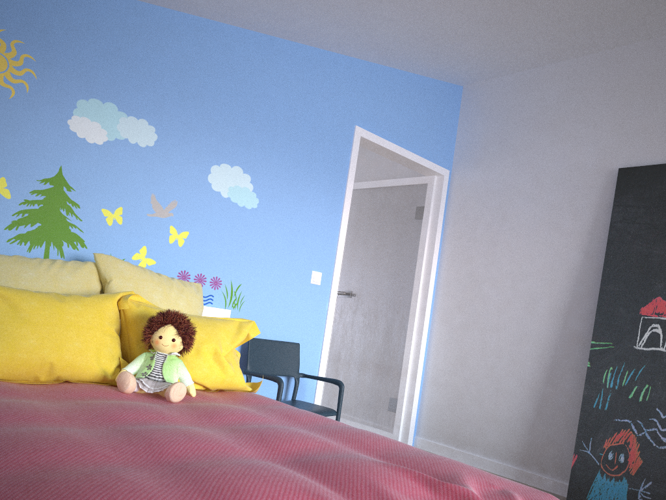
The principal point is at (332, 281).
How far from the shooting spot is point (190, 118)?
301 cm

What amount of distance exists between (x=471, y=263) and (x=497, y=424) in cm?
115

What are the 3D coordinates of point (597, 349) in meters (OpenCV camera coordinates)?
(1.53, 0.39, 3.33)

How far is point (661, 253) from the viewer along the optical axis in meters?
3.21

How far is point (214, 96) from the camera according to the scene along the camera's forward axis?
10.2ft

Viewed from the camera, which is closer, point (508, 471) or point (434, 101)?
point (508, 471)

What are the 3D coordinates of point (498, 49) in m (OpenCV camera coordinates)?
(1.05, -1.48, 3.66)

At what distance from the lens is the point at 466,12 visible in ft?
9.96

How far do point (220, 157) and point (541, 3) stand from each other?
6.06ft

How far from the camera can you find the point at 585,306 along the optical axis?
11.7ft

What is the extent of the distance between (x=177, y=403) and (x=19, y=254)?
43.8 inches

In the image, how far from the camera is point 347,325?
486 cm

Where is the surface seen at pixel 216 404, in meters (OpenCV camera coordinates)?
(-0.41, 0.43, 2.01)

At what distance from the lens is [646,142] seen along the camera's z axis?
3.45 meters

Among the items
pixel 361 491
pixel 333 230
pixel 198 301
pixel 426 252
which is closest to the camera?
pixel 361 491

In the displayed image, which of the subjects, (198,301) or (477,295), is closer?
(198,301)

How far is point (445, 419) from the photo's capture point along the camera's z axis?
13.7 feet

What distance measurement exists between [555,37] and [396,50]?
0.95m

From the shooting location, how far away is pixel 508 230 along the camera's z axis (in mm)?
4047

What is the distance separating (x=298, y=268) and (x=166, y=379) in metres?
1.56

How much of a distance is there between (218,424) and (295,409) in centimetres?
49

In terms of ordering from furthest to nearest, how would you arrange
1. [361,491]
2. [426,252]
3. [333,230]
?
[426,252] → [333,230] → [361,491]

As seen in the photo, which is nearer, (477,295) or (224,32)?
(224,32)
